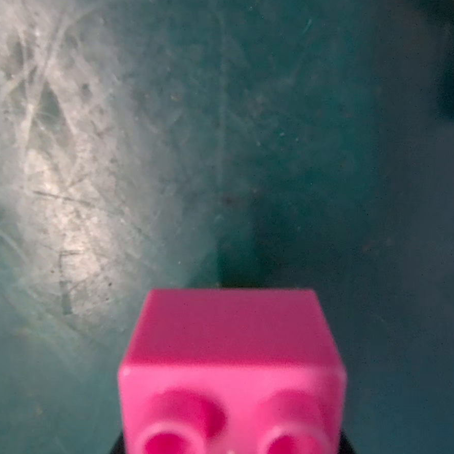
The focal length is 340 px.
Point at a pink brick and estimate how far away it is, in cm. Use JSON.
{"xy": [231, 379], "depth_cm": 6.1}
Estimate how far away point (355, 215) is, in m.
0.11
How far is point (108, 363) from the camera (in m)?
0.12
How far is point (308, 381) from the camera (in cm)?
6.2
